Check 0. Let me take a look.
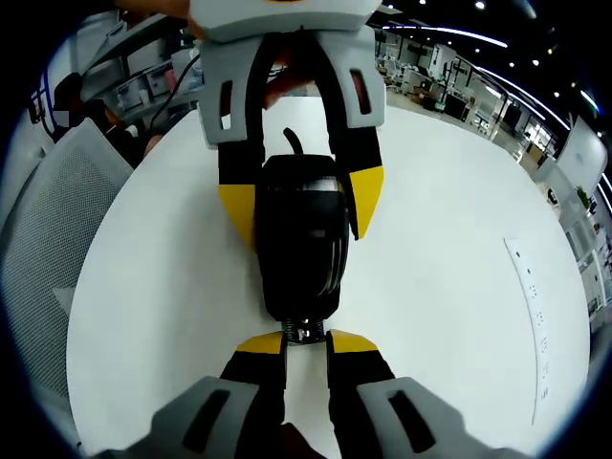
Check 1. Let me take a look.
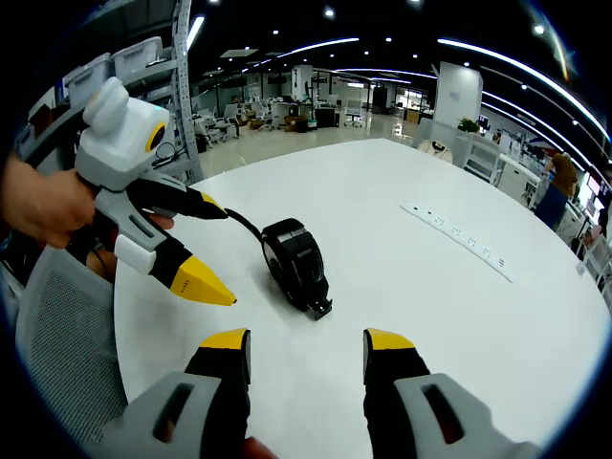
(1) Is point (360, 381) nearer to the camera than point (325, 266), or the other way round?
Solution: Point (360, 381)
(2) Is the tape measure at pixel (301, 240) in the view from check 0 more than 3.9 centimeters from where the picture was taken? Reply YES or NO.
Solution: YES
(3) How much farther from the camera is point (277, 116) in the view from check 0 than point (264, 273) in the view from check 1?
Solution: 6.2 centimeters
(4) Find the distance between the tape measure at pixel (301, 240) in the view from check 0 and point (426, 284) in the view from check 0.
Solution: 12.7 centimeters
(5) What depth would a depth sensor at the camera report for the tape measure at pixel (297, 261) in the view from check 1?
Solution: 19.7 centimeters
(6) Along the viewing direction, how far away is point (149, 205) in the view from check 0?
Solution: 18.8 centimeters
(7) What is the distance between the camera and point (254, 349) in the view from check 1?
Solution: 18.7 centimeters
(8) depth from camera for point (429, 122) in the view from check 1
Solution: 117.2 centimeters
